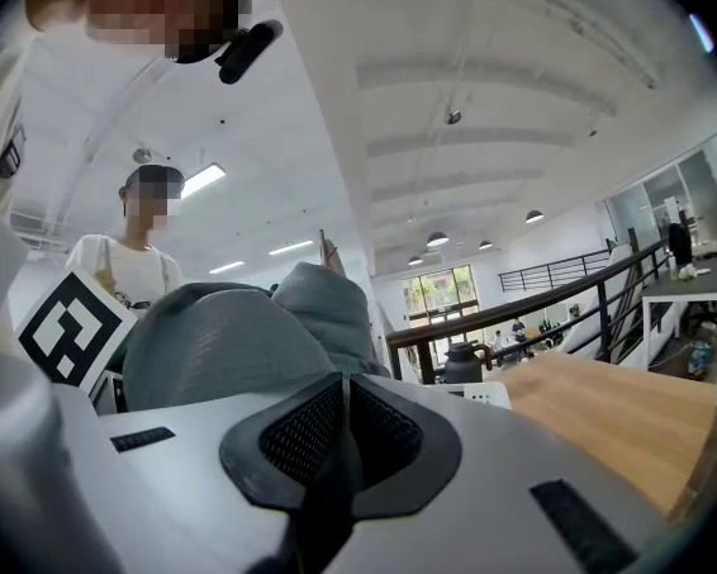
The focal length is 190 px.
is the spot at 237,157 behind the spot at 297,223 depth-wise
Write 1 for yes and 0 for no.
0
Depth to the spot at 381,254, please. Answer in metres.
around 6.59m
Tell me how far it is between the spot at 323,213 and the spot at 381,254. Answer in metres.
around 2.82m
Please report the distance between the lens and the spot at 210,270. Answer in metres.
around 4.76m
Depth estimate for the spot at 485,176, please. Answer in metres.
around 3.97m
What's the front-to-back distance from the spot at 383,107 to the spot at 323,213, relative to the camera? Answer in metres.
around 2.39m
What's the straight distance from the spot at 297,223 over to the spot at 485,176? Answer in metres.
around 4.96m
